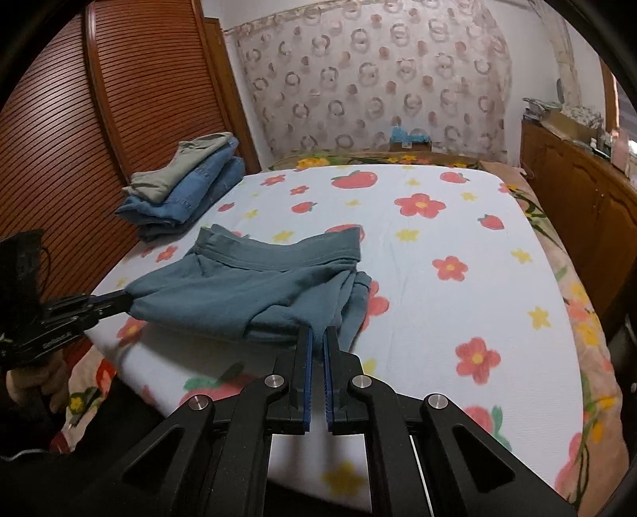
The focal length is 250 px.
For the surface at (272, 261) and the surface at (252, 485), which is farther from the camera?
the surface at (272, 261)
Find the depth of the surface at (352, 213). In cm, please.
30.0 cm
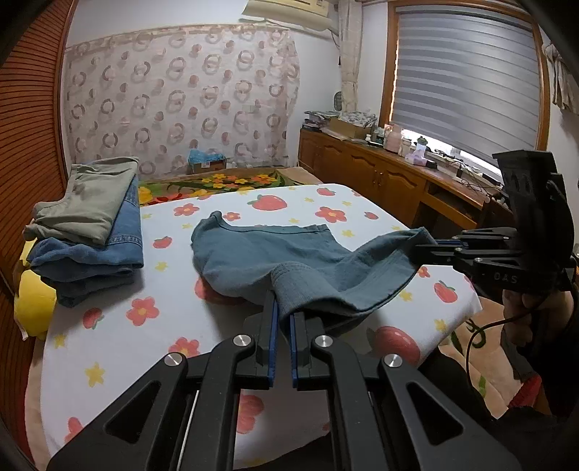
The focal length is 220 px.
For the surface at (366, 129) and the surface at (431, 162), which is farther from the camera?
the surface at (366, 129)
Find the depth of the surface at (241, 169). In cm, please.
136.9 cm
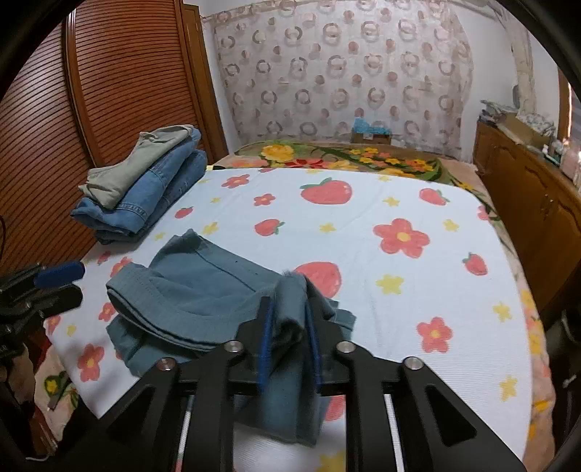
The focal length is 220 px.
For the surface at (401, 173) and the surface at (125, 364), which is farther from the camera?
the surface at (401, 173)
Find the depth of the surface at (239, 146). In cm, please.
207.9 cm
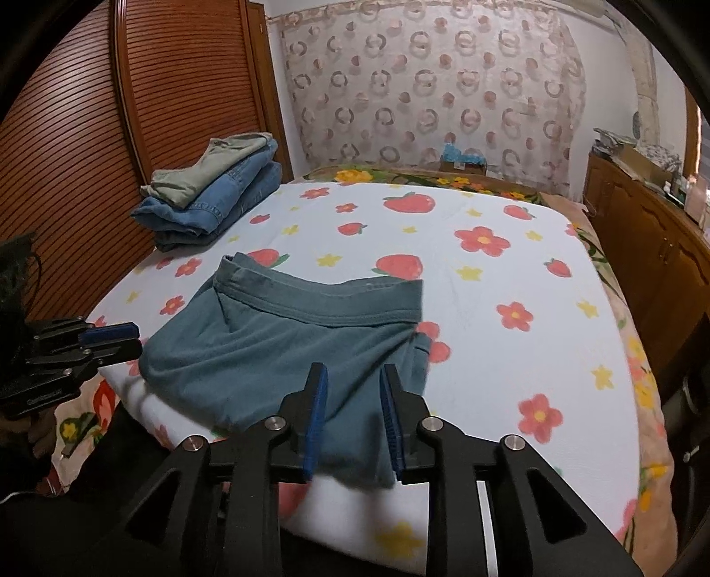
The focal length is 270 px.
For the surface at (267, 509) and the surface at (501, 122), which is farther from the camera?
the surface at (501, 122)
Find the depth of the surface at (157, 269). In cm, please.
32.8 cm
